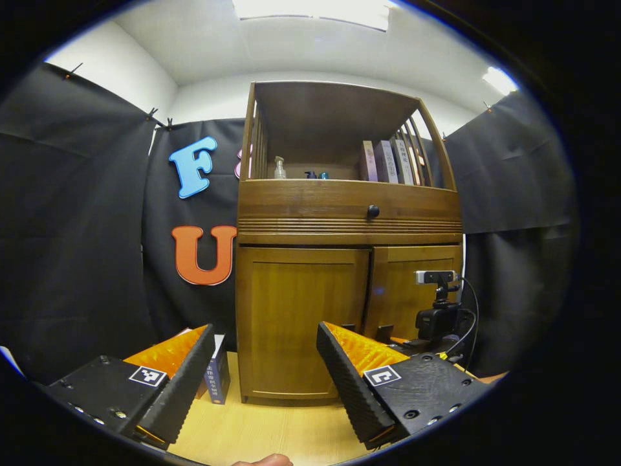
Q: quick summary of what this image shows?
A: A fisheye view past two black gripper jaws of a brown wooden piece of furniture with items on its top shelf, with black sheeting and large coloured letters behind it.
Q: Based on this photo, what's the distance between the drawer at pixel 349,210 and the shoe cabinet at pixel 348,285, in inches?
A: 6.7
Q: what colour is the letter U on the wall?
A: orange-red
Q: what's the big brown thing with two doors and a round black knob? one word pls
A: Cabinet
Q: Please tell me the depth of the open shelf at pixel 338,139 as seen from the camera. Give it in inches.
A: 31.1
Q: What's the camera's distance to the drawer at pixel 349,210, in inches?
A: 16.2
